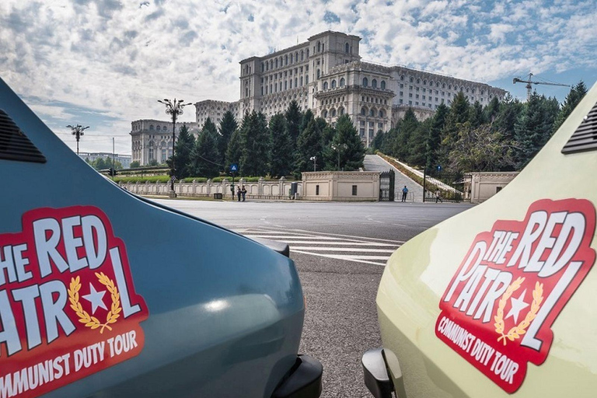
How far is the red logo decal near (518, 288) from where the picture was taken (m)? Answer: 1.429 m
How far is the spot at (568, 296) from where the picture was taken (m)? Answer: 1.420 m
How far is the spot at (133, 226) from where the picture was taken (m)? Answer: 1.439 m
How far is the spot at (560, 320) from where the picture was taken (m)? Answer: 1.419 m
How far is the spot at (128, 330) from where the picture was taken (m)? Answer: 1.432 m
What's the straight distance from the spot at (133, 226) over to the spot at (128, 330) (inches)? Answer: 8.5 in
